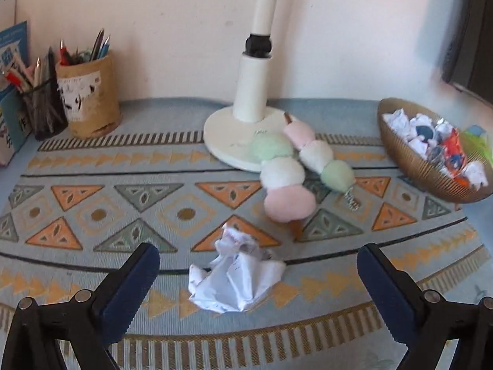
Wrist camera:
Operator: If this photo were rotated 180 degrees, which would then sit nearer the top edge, the soft plush toy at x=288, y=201 or the white desk lamp?
Robot: the soft plush toy
Operator: Compared with the soft plush toy, does the white desk lamp have more room between it and the photo's top edge?
Robot: no
